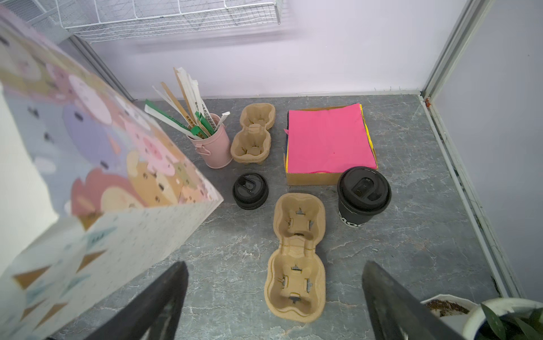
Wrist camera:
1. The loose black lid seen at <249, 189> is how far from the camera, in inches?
18 inches
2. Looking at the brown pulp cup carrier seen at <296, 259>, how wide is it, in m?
0.09 metres
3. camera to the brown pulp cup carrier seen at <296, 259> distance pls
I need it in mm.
369 millimetres
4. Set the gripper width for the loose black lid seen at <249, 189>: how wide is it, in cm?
9 centimetres
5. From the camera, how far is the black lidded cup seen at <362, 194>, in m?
0.33 metres
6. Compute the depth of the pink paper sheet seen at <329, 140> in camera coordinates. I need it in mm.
497 millimetres
